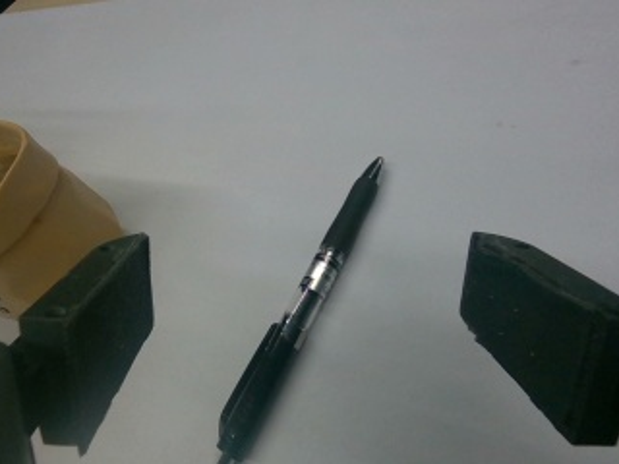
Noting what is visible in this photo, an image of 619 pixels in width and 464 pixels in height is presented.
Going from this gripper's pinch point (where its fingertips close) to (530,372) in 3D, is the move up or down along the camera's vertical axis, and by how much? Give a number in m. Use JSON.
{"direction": "down", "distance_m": 0.020}

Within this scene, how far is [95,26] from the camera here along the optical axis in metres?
0.383

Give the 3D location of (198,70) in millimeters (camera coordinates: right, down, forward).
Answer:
(-79, -115, 291)

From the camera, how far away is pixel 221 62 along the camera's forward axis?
0.289 m

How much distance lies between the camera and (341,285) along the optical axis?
17.2cm

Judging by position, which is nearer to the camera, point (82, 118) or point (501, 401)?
point (501, 401)

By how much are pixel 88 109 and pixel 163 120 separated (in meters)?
0.081

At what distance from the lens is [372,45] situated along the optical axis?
0.840ft

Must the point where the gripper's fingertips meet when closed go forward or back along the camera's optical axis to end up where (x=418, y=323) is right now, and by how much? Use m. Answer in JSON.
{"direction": "forward", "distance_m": 0.044}

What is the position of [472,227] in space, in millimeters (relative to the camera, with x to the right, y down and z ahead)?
(64, -2, 174)

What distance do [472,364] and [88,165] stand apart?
245 mm

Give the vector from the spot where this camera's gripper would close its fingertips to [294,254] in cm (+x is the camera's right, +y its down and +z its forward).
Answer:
(-0.4, 0.4, 7.3)

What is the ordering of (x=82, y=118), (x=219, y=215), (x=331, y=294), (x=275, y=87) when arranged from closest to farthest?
(x=331, y=294) < (x=219, y=215) < (x=275, y=87) < (x=82, y=118)

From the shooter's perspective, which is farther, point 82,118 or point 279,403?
point 82,118

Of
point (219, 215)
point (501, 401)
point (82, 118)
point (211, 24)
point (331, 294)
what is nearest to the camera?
point (501, 401)

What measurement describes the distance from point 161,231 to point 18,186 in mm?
76

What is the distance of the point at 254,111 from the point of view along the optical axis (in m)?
0.249

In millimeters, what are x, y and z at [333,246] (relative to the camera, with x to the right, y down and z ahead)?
(9, 6, 173)

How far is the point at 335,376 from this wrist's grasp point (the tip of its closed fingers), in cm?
6.2

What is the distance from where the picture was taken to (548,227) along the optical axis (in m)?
0.167

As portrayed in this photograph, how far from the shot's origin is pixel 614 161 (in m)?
0.176

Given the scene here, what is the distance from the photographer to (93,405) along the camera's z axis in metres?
0.068

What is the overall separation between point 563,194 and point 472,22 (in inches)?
4.95

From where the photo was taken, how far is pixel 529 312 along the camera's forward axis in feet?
0.269

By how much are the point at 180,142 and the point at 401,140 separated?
0.130 meters

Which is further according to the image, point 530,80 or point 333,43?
point 333,43

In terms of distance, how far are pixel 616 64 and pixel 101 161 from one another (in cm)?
28.0
